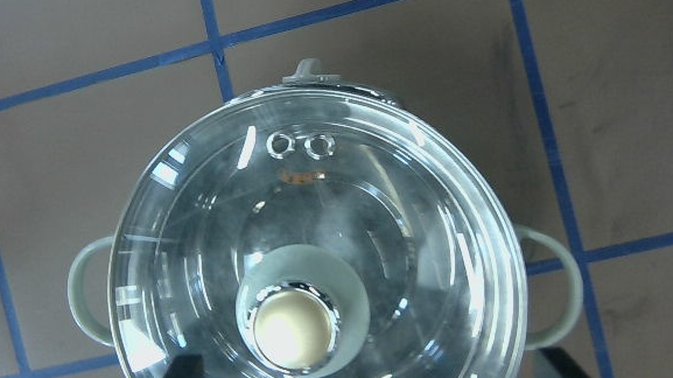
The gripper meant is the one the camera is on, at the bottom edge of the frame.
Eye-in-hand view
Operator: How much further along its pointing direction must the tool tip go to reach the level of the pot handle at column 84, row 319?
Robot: around 0.180 meters
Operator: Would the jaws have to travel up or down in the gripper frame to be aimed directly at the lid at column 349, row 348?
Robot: down
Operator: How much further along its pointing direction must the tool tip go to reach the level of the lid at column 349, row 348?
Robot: around 0.107 meters
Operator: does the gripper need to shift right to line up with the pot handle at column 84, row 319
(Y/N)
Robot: N
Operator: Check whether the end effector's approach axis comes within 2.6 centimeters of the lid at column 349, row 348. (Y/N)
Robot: N
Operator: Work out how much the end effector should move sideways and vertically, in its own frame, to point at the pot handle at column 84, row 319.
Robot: left: 0.166 meters, down: 0.058 meters
